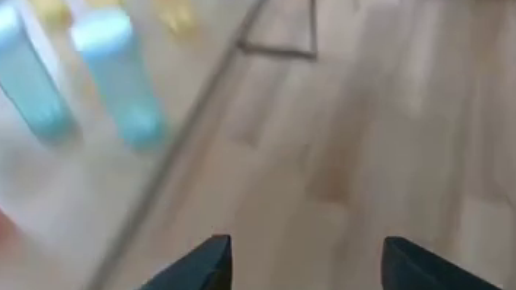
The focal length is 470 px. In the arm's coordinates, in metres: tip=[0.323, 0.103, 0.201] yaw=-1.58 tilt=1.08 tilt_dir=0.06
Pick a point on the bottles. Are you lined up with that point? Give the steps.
Bottles: at (22, 57)
Going straight down, the gripper lands: below the picture
Offset right in the picture ≈ -0.131 m
Offset up in the picture ≈ 0.128 m
Picture right, in the arm's axes = (cos(yaw), sin(yaw)) = (cos(-1.58), sin(-1.58)) = (-0.009, -1.000)
Picture up, in the arm's axes = (-sin(yaw), cos(yaw)) = (1.000, -0.009)
Move = offset right × picture right + offset up × picture up = -0.131 × (-0.009, -1.000) + 0.128 × (1.000, -0.009) = (0.129, 0.130) m
Target = tip + move = (0.323, 0.103) + (0.129, 0.130) = (0.452, 0.233) m
Length of the move = √(0.129² + 0.130²) = 0.183 m
Lined up (within 0.02 m)? 0.183 ≥ 0.02, so no
